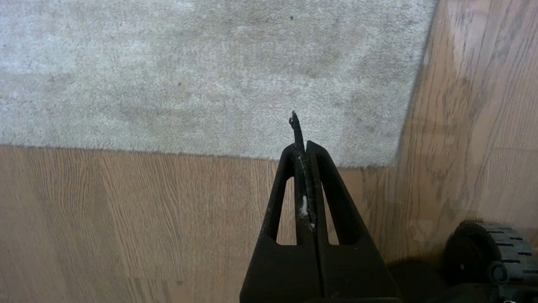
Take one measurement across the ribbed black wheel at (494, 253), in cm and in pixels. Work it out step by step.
Physical size ≈ 13.6 cm
Edges: (444, 252), (533, 254)
Apparent size = √((533 - 444)² + (254 - 252)²) = 89 px
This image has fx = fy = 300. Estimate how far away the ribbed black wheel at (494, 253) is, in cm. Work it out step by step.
Depth = focal length × physical size / apparent size = 300 × 13.6 / 89 = 45.8 cm
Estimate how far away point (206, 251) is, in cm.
57.8
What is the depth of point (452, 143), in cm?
47.1
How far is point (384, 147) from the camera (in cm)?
46.0
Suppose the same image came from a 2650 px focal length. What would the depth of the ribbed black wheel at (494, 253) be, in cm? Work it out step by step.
Depth = focal length × physical size / apparent size = 2650 × 13.6 / 89 = 404.9 cm
